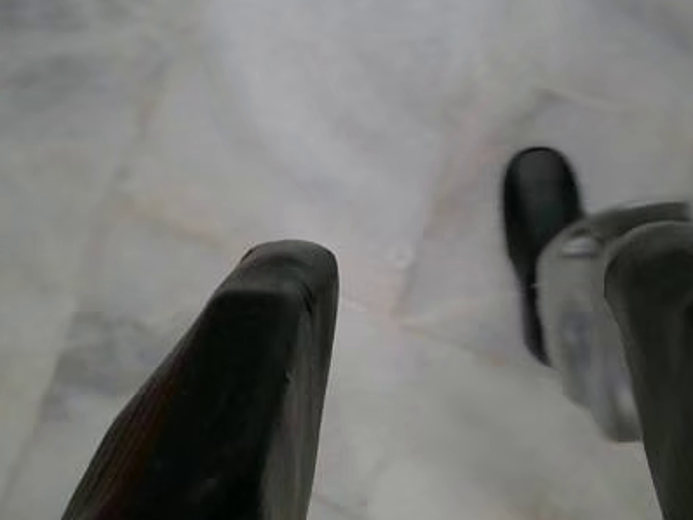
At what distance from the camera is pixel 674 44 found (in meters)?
0.589

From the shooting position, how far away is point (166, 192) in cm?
70.4

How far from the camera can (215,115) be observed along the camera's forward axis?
26.95 inches

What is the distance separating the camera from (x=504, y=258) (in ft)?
2.126

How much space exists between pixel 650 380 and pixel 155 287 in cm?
67.2

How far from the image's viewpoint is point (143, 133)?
70.1 centimetres

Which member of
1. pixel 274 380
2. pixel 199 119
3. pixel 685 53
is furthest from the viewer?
pixel 199 119

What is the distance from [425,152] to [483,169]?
0.182 ft

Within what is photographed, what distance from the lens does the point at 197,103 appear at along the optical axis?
687mm

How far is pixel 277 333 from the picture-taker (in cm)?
7.3

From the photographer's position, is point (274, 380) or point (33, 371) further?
point (33, 371)

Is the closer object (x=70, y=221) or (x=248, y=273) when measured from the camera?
(x=248, y=273)

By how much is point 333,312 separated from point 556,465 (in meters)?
0.620

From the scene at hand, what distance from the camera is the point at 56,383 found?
2.484 feet

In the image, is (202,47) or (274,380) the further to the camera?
(202,47)

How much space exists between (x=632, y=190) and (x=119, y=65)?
1.628 feet

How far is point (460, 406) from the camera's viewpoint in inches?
26.53

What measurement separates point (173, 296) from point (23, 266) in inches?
6.20

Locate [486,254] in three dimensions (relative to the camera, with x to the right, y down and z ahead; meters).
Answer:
(0.130, -0.005, 0.654)

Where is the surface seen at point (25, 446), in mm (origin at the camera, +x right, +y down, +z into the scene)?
(-326, 189, 775)

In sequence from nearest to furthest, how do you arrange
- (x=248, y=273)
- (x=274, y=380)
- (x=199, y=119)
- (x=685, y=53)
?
(x=274, y=380), (x=248, y=273), (x=685, y=53), (x=199, y=119)

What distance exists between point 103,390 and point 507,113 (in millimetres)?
482

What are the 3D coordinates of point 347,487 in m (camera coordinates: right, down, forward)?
(0.001, 0.221, 0.705)
